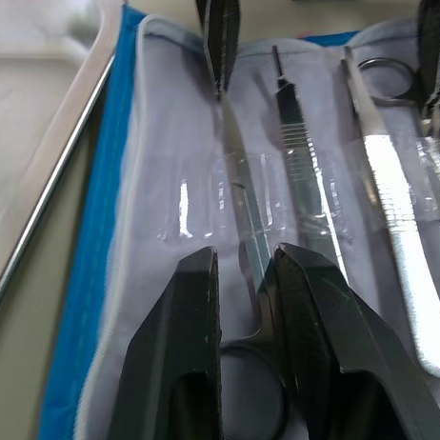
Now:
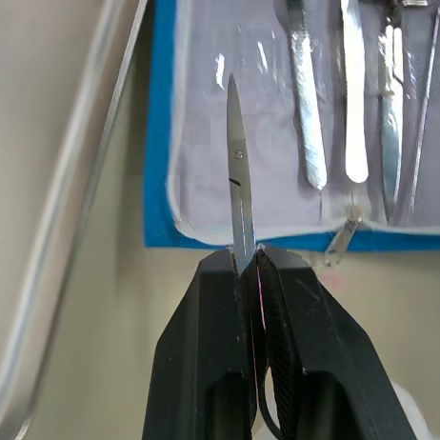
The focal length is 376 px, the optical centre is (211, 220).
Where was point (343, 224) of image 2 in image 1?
out of view
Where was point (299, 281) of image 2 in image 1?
on the gripper
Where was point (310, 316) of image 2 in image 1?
on the gripper
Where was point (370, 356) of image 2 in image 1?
on the gripper
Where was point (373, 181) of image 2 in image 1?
out of view
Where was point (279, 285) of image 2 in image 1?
on the gripper
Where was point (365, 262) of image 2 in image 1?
out of view
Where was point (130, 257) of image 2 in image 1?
out of view
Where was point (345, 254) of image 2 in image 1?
out of view
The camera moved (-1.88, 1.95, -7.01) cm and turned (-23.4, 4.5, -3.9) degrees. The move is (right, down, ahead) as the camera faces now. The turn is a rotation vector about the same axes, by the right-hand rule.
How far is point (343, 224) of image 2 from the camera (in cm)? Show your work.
Match in image 1: out of view, so can't triangulate
Depth ≈ 16.7 cm
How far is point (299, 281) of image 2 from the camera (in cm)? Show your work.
Match in image 1: it moves with the camera, so can't triangulate
Depth ≈ 7.5 cm
